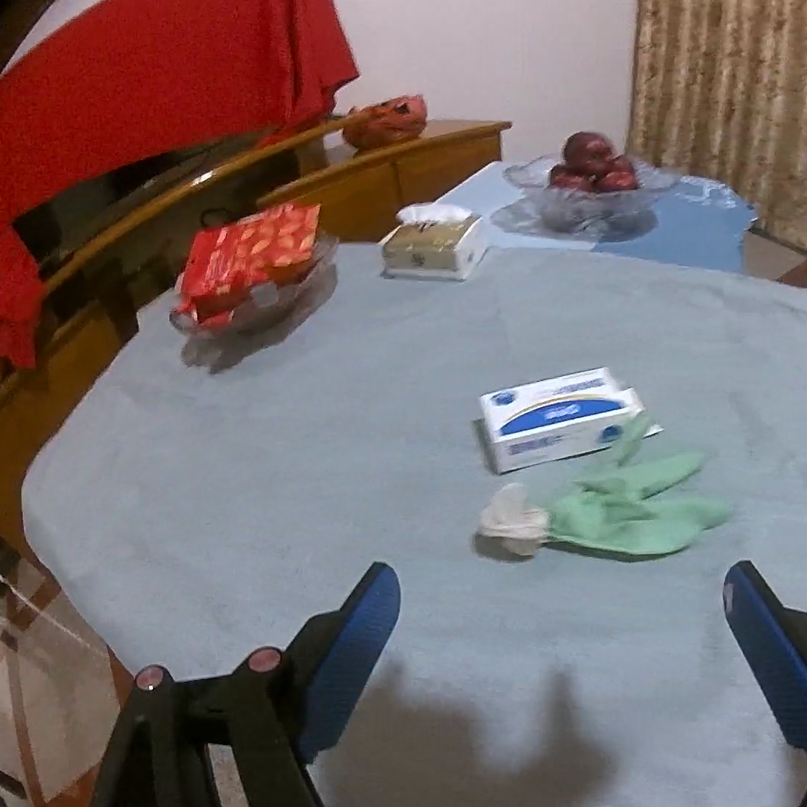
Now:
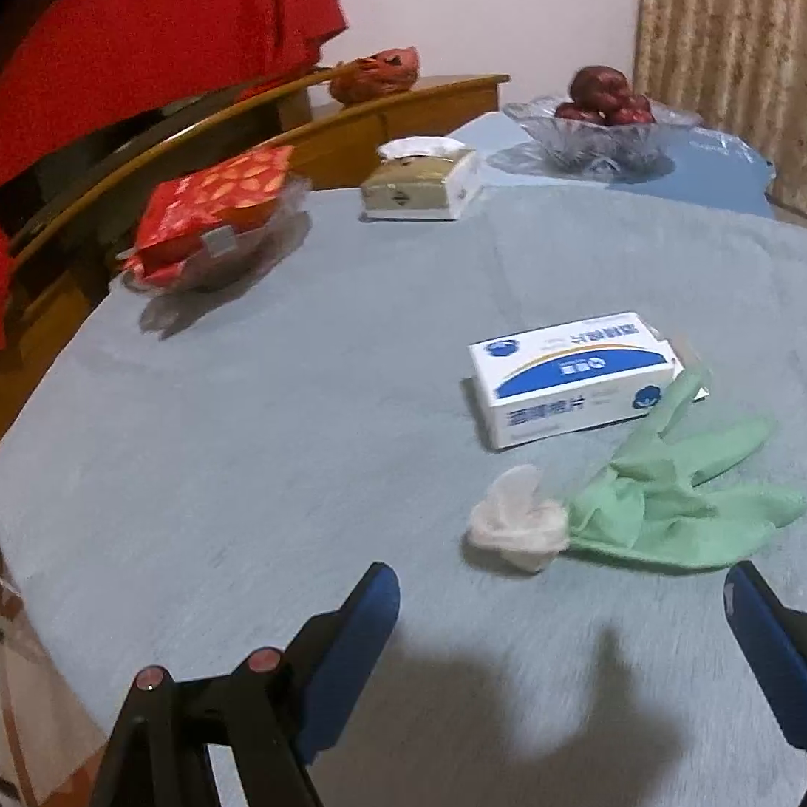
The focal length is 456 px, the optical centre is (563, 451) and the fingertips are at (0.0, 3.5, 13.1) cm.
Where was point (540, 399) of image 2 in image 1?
[531, 436]
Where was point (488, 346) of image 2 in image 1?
[494, 397]
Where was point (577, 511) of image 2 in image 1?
[555, 514]
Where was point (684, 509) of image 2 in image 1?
[634, 514]
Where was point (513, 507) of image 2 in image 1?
[510, 510]
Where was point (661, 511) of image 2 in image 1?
[616, 515]
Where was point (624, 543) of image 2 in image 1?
[587, 537]
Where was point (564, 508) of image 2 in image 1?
[546, 512]
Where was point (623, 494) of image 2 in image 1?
[587, 502]
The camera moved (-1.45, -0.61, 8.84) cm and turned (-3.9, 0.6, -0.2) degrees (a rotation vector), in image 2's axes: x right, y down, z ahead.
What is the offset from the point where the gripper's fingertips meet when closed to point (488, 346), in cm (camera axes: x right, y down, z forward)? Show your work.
In image 1: (494, 397)
Lens distortion: too large to triangulate
Depth by eye: about 24.8 cm
Right of the camera: about -4.2 cm
Down from the camera: about -5.8 cm
Offset = (right, down, depth) - fingertips = (-4.2, -5.8, 24.8) - (0.0, 3.5, 13.1) = (-4.2, -9.3, 11.7) cm
If I closed now, would that point be between the fingertips? no
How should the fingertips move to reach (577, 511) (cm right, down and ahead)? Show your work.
In image 1: (555, 514)
Lens distortion: small
With the camera's turn undone = (555, 514) rotated by (3.9, -0.6, 0.2) degrees = (550, 483)
Disparity in y = 483 - 511 = -28 px
Pixels from centre = 483 - 451 = 32 px
Depth = (focal length * move down - pixels from centre * move ahead) / disparity = (456 * (-0.61) - 32 * 8.84) / (-28) = (-278.16 - 282.88) / (-28) = -561.04 / (-28) = 20.0 cm
Right of the camera = (x - centre x) * depth / focal length = (577 - 563) * 20.0 / 456 = 0.6 cm
Down from the camera = (y - centre y) * depth / focal length = (511 - 451) * 20.0 / 456 = 2.6 cm
Offset = (right, down, depth) - fingertips = (0.6, 2.6, 20.0) - (0.0, 3.5, 13.1) = (0.6, -0.9, 6.9) cm
If I closed now, would that point be between the fingertips? no
